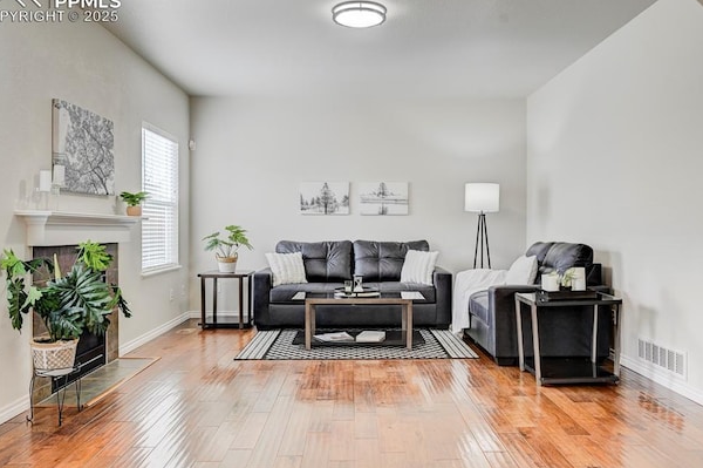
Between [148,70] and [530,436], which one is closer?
[530,436]

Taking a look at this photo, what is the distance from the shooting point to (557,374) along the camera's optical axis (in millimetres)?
3941

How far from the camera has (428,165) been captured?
686cm

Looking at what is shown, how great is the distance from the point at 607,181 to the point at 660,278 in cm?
110

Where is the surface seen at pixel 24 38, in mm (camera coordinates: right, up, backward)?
(-1963, 1173, -3322)

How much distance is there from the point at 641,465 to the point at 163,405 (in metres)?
2.62

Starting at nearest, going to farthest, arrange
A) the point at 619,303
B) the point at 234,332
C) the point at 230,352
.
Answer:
the point at 619,303 < the point at 230,352 < the point at 234,332

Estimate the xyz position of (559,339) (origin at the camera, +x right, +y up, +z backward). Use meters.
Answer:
(1.62, -0.82, -4.35)

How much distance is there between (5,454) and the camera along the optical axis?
8.74 ft

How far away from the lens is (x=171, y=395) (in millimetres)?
3616

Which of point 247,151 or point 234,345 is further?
point 247,151

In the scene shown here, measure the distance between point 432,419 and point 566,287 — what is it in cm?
155

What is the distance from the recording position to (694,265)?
140 inches

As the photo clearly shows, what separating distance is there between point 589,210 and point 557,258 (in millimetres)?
669

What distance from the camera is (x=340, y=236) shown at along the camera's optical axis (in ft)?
22.5

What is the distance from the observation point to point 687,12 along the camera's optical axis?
3.59 metres

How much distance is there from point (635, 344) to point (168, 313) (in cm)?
445

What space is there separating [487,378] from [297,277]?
2.65 m

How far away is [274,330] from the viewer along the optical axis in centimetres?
590

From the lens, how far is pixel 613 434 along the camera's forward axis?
9.62ft

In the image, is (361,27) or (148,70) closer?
(361,27)

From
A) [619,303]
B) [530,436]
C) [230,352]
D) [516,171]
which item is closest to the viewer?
[530,436]

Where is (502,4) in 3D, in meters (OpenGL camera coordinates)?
(1.06, 1.61, -3.90)
